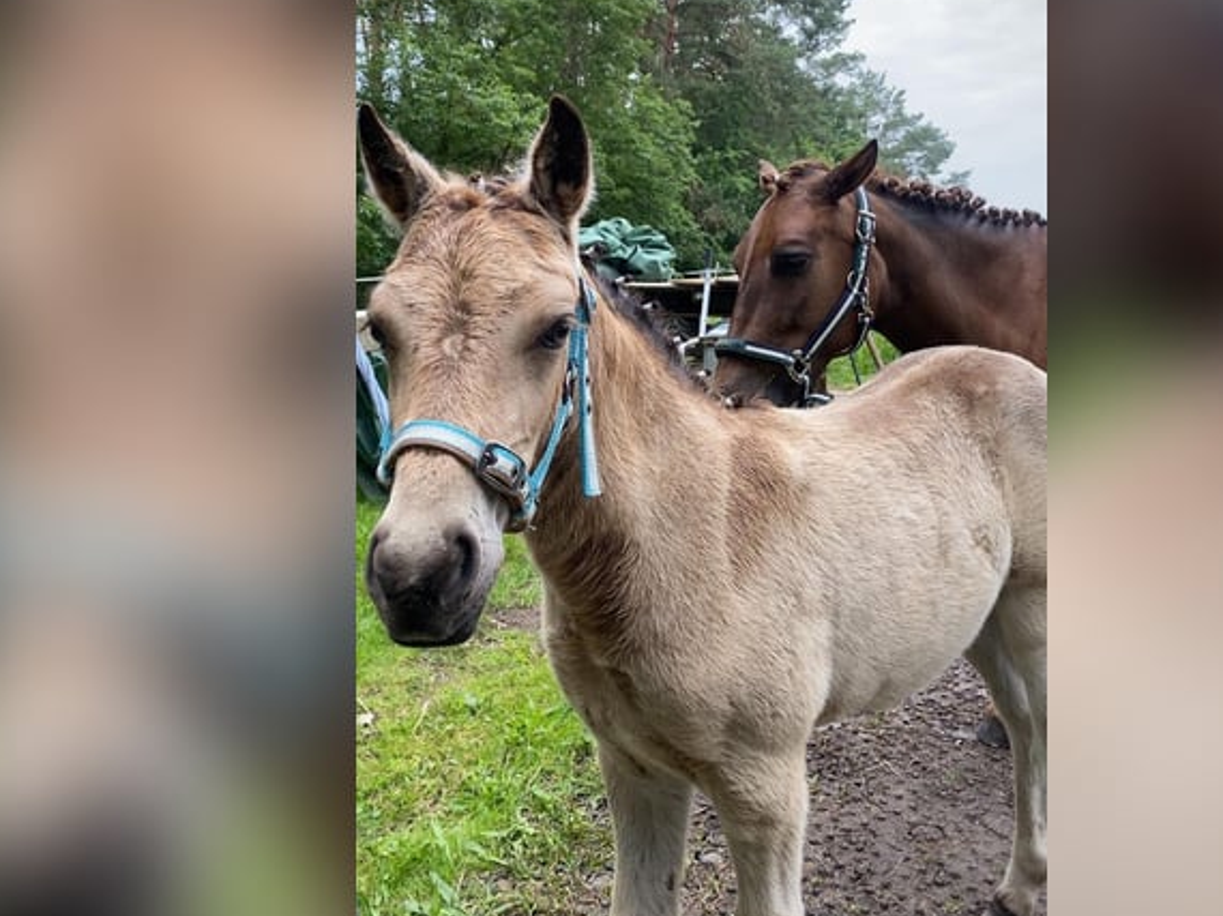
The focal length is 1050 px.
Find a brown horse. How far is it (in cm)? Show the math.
Position in the image: (874, 275)
Endpoints: (737, 297), (1045, 254)
Apparent size = sqrt((1045 - 737)^2 + (297 - 254)^2) = 311 px
Real size: about 85.0 cm
Distance from the camera = focal length * real size / apparent size = 1050 * 85.0 / 311 = 287.0 cm
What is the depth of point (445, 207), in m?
2.00
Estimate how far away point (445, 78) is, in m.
2.39
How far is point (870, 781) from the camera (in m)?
3.46
